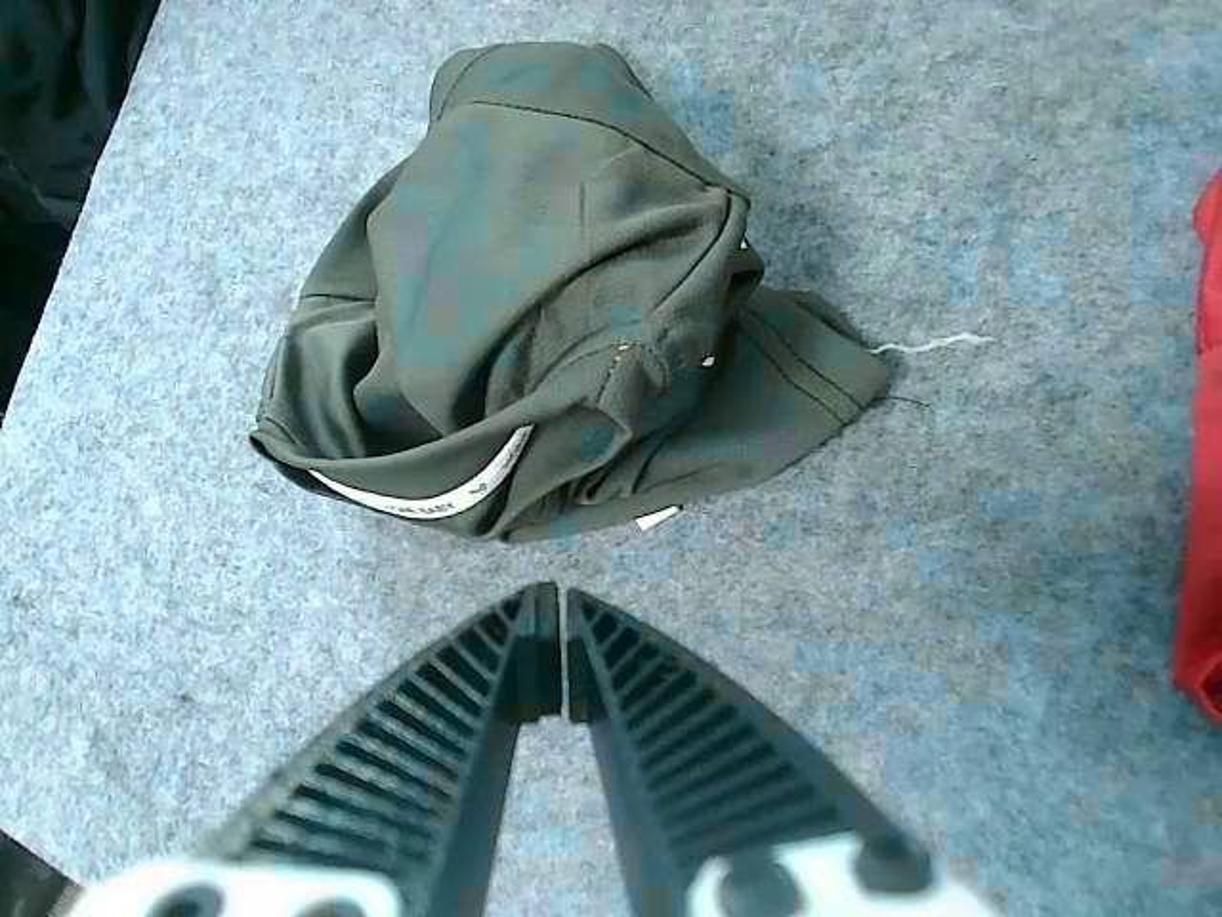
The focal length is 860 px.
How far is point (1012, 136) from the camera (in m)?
0.24
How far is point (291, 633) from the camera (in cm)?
30.6
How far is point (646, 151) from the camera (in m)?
0.21
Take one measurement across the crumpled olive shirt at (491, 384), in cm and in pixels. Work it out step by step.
Physical size ≈ 13.4 cm
Opposite edges: (358, 505), (723, 174)
Apparent size = √((723 - 358)² + (505 - 174)²) = 493 px
